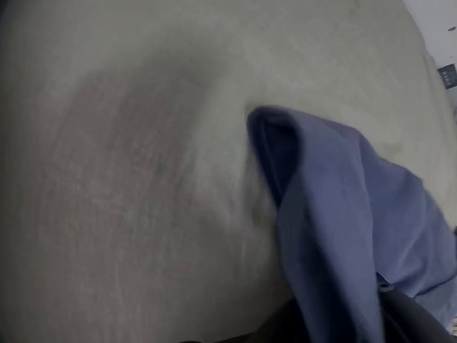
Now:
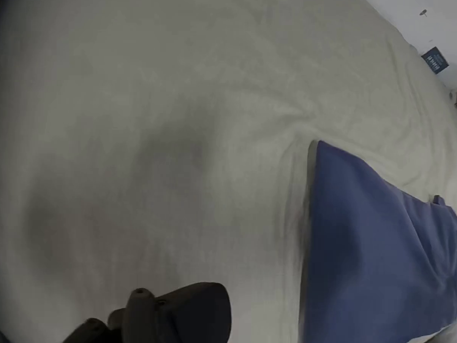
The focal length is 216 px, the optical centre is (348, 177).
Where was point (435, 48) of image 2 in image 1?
[452, 65]
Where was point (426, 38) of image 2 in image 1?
[446, 54]
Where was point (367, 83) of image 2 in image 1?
[417, 104]
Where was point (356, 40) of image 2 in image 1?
[407, 52]
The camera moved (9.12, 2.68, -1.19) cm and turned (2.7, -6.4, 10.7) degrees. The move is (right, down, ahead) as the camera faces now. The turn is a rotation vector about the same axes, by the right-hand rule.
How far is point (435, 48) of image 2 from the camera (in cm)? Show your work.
In image 1: (452, 65)
Lens distortion: too large to triangulate
Depth by eye ≈ 104.4 cm
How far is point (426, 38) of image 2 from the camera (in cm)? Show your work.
In image 1: (446, 54)
Lens distortion: too large to triangulate
Depth by eye ≈ 99.2 cm
